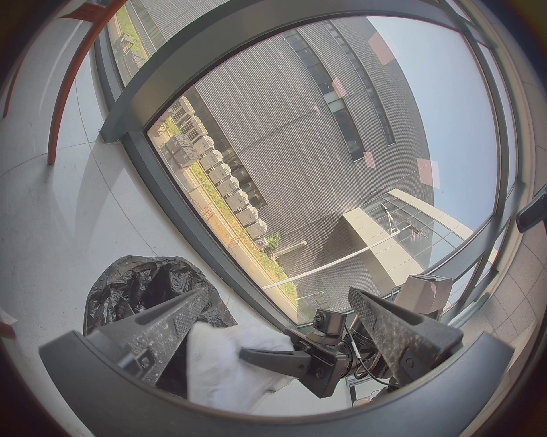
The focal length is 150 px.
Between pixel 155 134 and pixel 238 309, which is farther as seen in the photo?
pixel 238 309

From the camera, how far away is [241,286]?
628 millimetres

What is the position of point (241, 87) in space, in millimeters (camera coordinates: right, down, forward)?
(-111, -451, 396)

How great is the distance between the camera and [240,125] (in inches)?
18.44

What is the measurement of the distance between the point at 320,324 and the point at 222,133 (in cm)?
60.2

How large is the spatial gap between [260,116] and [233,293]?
74.7 centimetres

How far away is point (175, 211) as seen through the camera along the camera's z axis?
1.558ft

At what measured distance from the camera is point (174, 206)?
0.47m

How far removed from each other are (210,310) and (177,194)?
460mm

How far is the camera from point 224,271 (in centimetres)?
58.7

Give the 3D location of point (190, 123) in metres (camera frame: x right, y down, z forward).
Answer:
(-0.306, -0.350, 0.441)

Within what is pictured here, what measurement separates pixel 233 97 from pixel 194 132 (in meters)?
0.19

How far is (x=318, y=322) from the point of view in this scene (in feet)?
0.54

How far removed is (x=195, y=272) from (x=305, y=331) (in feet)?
3.25

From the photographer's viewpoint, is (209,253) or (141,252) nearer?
(141,252)

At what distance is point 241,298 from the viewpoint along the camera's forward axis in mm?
661

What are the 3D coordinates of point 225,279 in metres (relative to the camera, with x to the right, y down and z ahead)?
(-0.212, 0.267, 0.606)

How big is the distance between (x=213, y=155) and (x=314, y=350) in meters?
0.62

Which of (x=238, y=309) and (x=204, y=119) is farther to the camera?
(x=238, y=309)

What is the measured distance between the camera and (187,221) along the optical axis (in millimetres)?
508

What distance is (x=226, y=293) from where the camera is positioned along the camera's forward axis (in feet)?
1.94
